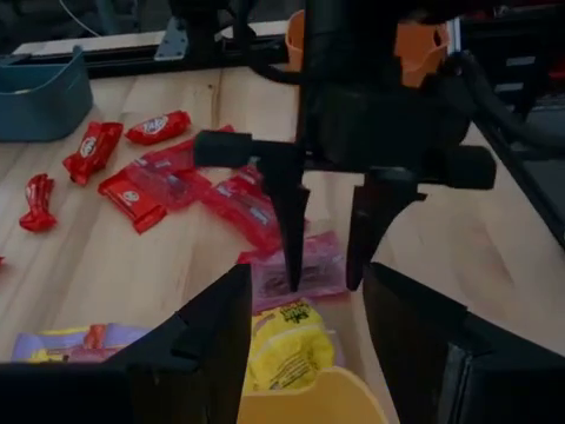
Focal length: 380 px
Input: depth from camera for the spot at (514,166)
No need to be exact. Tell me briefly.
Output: Estimated at 42 cm.
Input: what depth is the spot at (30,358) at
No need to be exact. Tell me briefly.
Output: It's roughly 28 cm from the lens.
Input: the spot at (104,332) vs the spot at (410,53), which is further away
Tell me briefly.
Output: The spot at (410,53) is farther.
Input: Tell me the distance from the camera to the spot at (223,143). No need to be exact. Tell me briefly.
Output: 21 cm from the camera.
